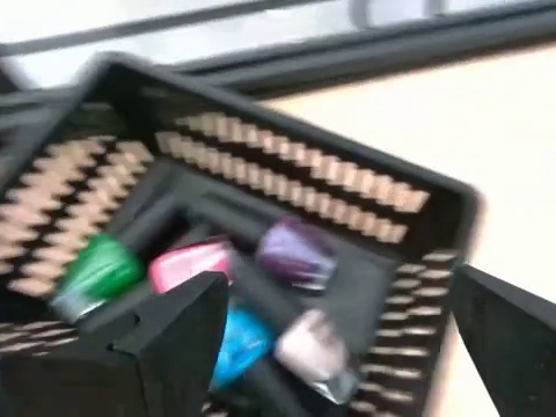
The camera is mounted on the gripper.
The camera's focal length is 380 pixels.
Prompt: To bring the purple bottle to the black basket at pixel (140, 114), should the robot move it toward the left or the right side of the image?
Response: left

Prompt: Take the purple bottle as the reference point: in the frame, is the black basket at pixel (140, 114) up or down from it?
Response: up

